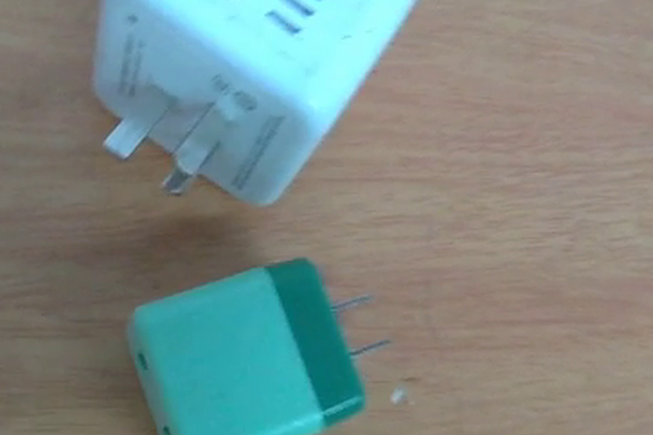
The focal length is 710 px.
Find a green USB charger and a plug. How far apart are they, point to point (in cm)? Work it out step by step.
Green USB charger: at (243, 358), depth ≈ 15.7 cm
Plug: at (254, 6), depth ≈ 15.0 cm
Gap in the image plane ≈ 7.6 cm
Depth gap = 15.7 − 15.0 = 0.7 cm
Total distance = √(gap in the image plane² + depth gap²) = √(7.6² + 0.7²) = 7.6 cm
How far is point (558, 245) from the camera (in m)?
0.239
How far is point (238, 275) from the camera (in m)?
0.165
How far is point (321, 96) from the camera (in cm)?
15.1
